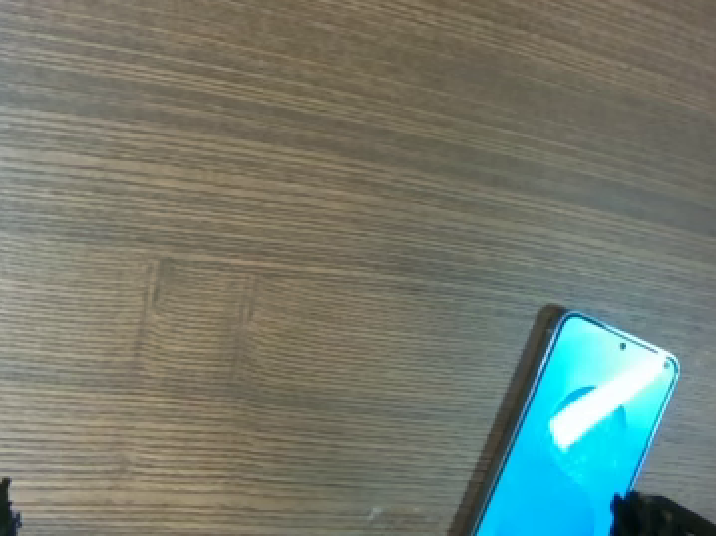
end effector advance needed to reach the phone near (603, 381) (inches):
7
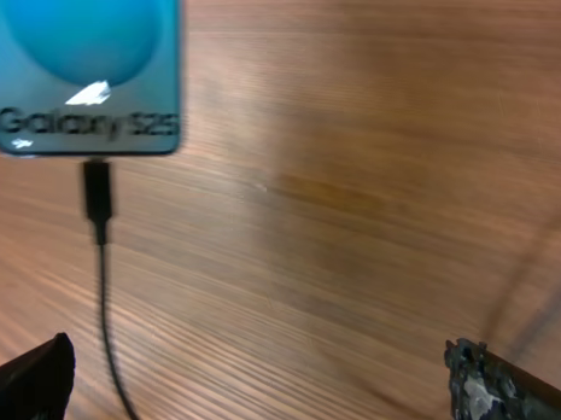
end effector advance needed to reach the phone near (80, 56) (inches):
3
